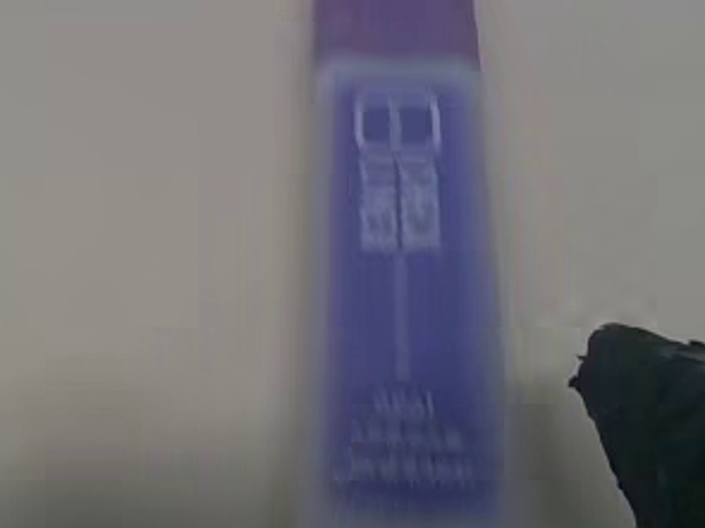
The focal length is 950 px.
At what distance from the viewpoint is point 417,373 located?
11.9 centimetres

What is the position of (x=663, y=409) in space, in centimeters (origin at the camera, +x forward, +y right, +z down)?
(9.2, 2.8, 1.4)

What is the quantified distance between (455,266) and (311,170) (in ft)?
0.118

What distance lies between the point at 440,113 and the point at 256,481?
6.1 cm

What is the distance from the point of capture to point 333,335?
0.121 meters

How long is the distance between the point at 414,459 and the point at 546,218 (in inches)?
2.15

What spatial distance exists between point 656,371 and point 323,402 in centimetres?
3.9

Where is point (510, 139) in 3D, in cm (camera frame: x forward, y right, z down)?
(16.2, 2.5, -2.0)

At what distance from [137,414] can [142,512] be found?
14mm

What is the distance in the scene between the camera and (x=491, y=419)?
119 millimetres

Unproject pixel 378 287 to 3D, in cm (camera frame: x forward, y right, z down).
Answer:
(12.6, 0.3, 0.3)

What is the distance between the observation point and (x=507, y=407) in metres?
0.131

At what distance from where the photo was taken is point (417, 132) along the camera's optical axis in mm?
142

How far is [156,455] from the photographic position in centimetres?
12.1

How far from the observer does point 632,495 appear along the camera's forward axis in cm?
9.6

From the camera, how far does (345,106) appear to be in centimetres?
14.6

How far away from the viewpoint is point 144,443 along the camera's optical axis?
12.1cm
